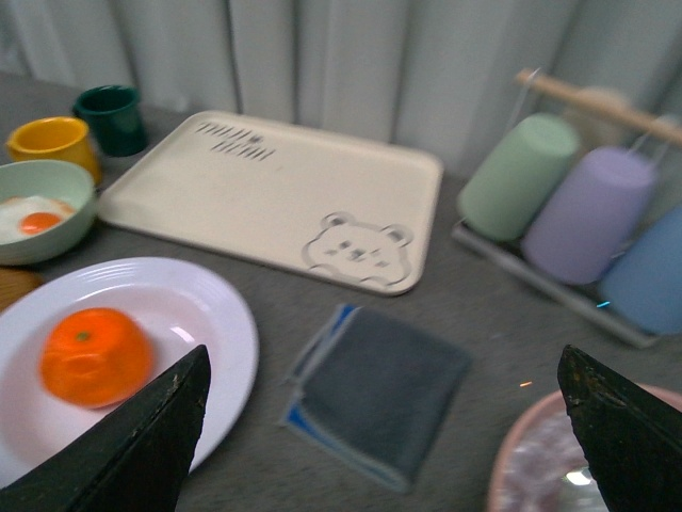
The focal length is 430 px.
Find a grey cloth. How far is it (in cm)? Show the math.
Position in the image: (378, 389)
Edges: (297, 359), (440, 426)
Size in the image = sqrt((440 - 297)^2 + (426 - 359)^2) = 158 px
Real size: about 13.1 cm
Distance from the camera = focal length * real size / size in the image = 430 * 13.1 / 158 = 35.7 cm
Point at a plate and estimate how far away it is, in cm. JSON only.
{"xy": [208, 321], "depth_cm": 38.3}
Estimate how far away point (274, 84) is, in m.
0.599
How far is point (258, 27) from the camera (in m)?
0.536
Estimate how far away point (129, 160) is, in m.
0.585
